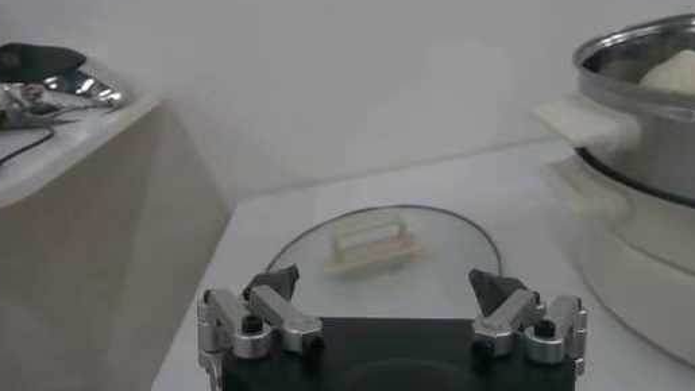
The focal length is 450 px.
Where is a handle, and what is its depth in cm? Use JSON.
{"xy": [587, 123], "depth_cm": 31.2}
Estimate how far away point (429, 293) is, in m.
0.466
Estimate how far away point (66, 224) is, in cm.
77.5
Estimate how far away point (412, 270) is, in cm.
50.4
